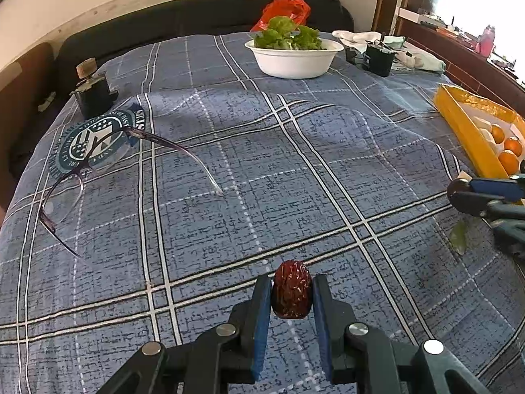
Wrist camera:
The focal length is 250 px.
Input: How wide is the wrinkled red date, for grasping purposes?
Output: 1.9 cm
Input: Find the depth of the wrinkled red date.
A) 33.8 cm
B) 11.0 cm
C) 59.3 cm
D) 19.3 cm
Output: B)
